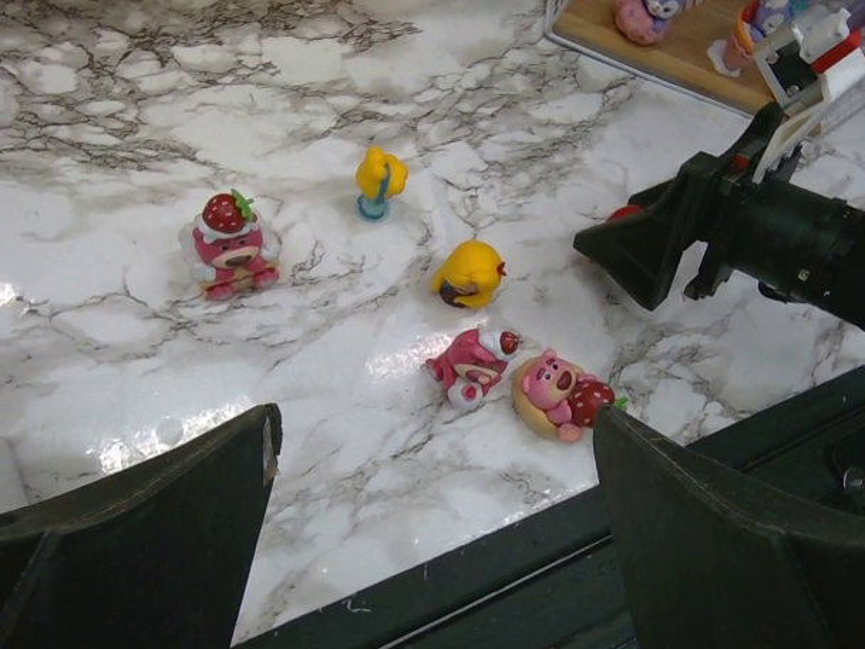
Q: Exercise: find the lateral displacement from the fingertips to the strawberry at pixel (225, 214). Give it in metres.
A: Left: 0.115m
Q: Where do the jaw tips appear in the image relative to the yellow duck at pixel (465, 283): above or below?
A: Below
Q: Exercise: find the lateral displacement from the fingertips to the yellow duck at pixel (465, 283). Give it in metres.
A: Right: 0.011m
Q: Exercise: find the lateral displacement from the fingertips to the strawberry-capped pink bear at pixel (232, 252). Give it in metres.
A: Left: 0.119m
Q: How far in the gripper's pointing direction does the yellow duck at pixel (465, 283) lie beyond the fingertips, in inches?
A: ~6.7in
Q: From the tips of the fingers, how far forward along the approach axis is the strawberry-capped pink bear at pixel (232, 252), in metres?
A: ~0.157m
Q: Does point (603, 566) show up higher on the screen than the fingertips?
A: No
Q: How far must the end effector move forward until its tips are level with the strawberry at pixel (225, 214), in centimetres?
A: ~15.6cm
